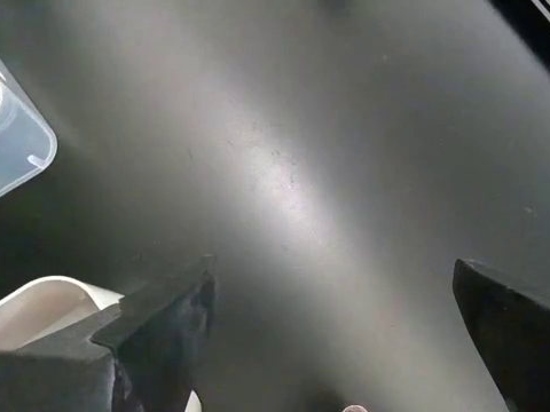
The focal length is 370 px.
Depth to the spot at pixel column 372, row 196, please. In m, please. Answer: approx. 0.306 m
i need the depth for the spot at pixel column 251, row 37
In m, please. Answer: approx. 0.332 m
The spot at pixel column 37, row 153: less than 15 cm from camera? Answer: nope
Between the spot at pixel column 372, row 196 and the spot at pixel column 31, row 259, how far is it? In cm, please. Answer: approx. 26.3 cm
